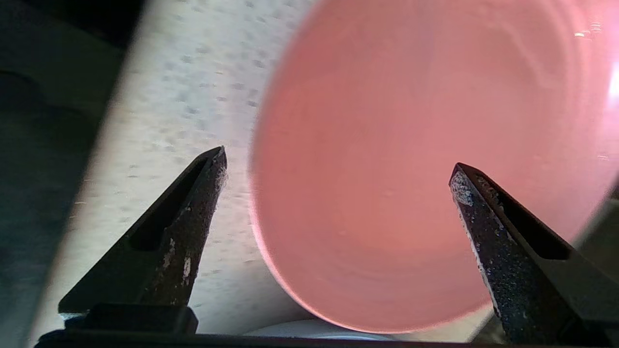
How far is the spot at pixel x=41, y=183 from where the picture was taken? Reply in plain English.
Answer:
From the viewpoint of this photo, the spot at pixel x=41, y=183 is 0.117 m away.
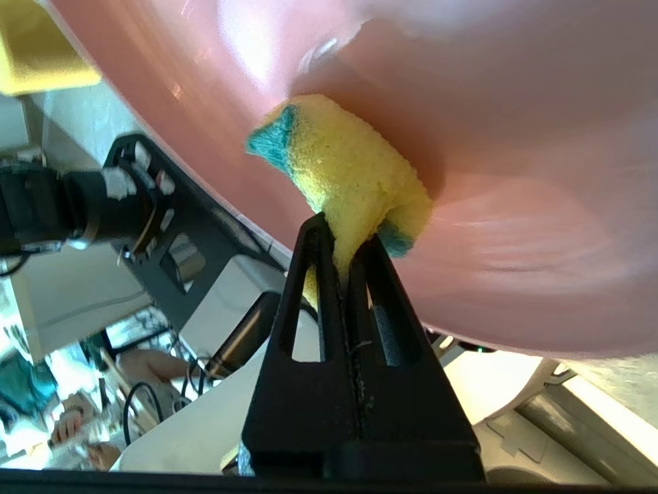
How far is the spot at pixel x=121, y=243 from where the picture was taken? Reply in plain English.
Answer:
From the viewpoint of this photo, the spot at pixel x=121, y=243 is 0.505 m away.
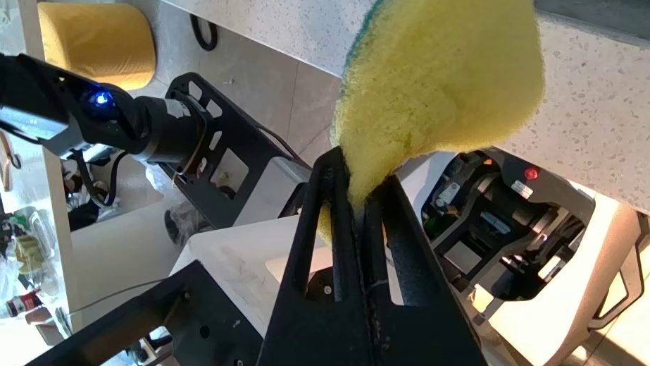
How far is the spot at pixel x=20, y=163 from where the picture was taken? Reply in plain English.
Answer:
From the viewpoint of this photo, the spot at pixel x=20, y=163 is 1.431 m away.
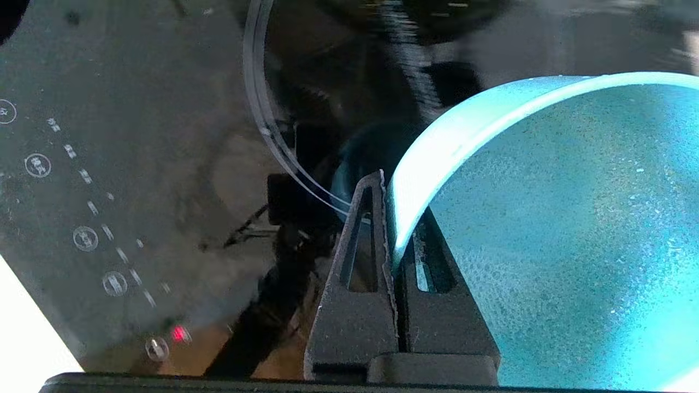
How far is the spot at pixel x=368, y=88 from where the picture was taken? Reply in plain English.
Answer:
From the viewpoint of this photo, the spot at pixel x=368, y=88 is 0.233 m away.
